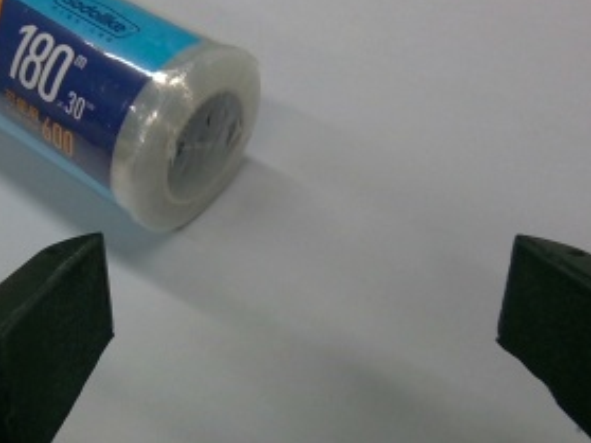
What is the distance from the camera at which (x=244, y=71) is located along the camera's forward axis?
132mm

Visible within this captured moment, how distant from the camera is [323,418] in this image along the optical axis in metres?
0.12

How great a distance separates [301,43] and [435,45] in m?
0.07

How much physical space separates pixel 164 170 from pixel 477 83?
0.514 ft

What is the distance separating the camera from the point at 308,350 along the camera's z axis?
133 mm

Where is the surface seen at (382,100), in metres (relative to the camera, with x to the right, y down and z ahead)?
(0.037, -0.052, 0.200)

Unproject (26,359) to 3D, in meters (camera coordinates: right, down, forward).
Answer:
(-0.037, 0.019, 0.060)

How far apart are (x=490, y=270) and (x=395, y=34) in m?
0.13

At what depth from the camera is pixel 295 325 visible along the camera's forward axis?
0.449 feet

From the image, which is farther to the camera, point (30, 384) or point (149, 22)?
point (149, 22)

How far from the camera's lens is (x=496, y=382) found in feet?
0.44

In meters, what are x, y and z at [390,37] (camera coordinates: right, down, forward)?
(0.046, -0.089, 0.226)

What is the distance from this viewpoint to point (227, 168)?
6.14 inches

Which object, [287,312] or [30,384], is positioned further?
[287,312]

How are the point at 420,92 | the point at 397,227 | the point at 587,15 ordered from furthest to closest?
the point at 587,15 > the point at 420,92 > the point at 397,227

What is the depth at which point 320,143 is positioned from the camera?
182 millimetres

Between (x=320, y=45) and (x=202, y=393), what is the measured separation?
16.4 cm

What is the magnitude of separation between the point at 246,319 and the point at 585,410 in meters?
0.09

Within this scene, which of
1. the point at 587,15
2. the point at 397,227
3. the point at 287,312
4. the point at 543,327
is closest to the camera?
the point at 543,327

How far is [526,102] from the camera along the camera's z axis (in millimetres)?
209

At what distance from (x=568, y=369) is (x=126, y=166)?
0.10 metres

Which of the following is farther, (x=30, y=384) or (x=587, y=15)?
(x=587, y=15)

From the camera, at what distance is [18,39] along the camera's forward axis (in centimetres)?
11.9
